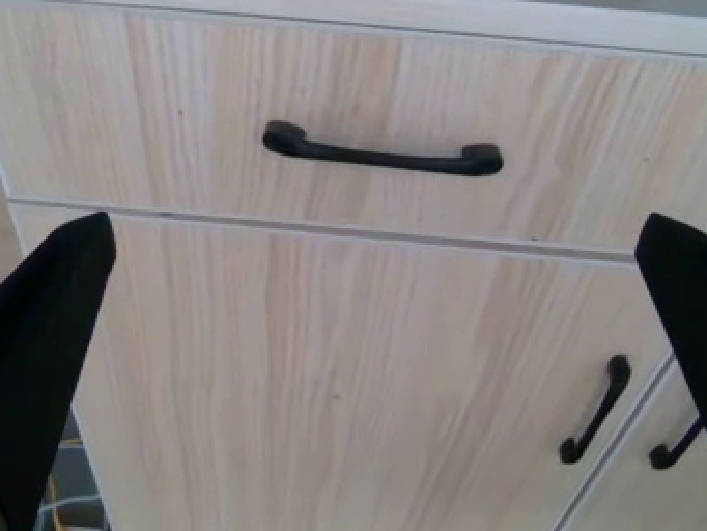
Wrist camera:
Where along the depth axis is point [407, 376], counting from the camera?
525mm
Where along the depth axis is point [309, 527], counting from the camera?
687mm
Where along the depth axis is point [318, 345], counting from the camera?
502mm
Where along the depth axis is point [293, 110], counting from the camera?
360mm
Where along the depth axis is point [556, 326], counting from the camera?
476mm
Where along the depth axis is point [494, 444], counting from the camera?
586mm
